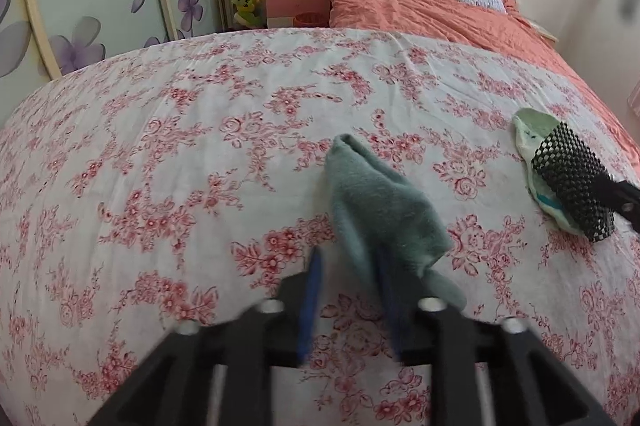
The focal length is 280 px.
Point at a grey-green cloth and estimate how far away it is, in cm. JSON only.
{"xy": [378, 208], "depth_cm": 11.9}
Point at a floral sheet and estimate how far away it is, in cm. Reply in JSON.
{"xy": [160, 182], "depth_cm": 15.2}
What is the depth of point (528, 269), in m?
0.138
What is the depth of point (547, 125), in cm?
21.5
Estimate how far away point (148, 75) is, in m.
0.234
